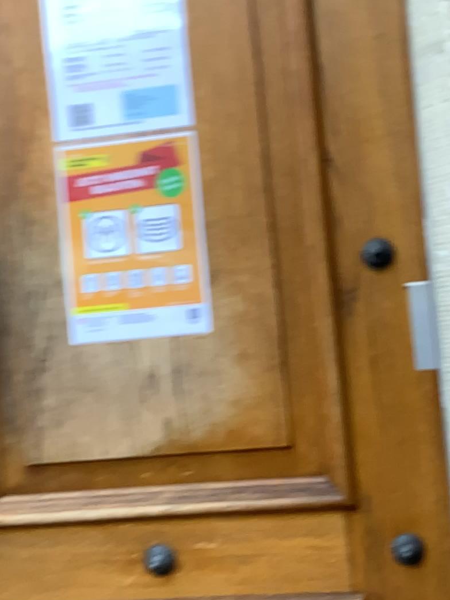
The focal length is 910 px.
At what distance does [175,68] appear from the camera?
134 cm

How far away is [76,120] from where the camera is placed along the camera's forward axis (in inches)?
54.0

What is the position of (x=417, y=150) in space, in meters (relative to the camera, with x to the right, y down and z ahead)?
(0.19, -0.15, 0.91)

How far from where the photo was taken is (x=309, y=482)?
4.24 feet

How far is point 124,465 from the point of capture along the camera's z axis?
1.36m

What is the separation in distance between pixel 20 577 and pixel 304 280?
0.61 meters

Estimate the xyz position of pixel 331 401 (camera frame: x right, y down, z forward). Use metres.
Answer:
(0.15, 0.14, 1.30)

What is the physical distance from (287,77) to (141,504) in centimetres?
65

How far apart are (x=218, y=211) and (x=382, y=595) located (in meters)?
0.59

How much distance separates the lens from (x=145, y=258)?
1.35m

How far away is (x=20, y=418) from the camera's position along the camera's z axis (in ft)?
4.56

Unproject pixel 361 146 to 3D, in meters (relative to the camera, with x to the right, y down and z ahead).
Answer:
(0.19, -0.22, 1.27)

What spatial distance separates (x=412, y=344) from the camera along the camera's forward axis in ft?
3.31

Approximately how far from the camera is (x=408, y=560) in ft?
4.09

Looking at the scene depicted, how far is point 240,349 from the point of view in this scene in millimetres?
1320
